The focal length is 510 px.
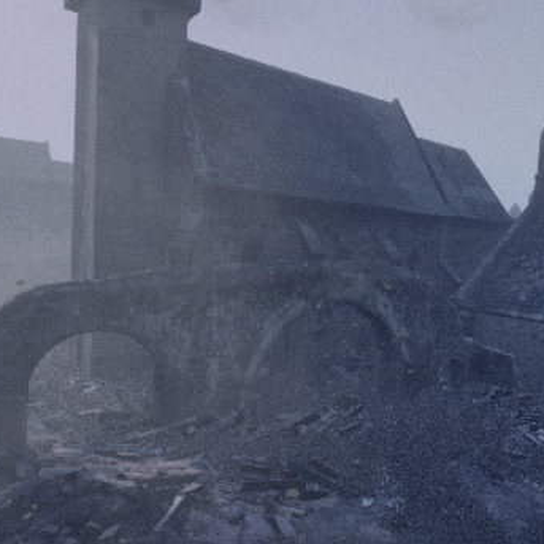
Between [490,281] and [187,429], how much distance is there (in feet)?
52.5

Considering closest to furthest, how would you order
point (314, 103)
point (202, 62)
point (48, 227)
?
point (202, 62), point (314, 103), point (48, 227)

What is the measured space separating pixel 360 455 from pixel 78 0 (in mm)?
19064

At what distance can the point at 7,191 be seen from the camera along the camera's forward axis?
40.4m

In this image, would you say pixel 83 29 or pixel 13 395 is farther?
pixel 83 29

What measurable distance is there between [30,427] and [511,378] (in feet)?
51.0

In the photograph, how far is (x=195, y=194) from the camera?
17906mm

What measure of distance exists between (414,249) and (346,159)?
5.38 m

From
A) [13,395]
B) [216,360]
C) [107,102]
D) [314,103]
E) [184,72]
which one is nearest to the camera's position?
[13,395]

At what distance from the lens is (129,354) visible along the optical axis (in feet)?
64.2

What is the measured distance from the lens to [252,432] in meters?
13.6

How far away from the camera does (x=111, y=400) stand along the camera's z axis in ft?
53.2

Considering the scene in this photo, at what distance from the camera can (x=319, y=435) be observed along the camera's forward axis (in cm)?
1341

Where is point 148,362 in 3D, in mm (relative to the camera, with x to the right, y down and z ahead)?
(-4421, 3378, 19917)

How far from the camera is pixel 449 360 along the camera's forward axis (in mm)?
19215

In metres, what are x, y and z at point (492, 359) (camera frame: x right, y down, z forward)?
(8.60, 3.41, 18.57)

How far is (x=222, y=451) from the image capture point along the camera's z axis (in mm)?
12604

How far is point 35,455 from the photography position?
1204 cm

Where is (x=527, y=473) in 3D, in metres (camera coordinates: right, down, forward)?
(6.09, 4.82, 11.20)

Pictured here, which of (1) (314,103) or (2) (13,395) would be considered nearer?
(2) (13,395)

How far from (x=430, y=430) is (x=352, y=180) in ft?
39.1

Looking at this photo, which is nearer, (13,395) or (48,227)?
(13,395)

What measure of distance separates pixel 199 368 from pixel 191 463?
8.86 ft
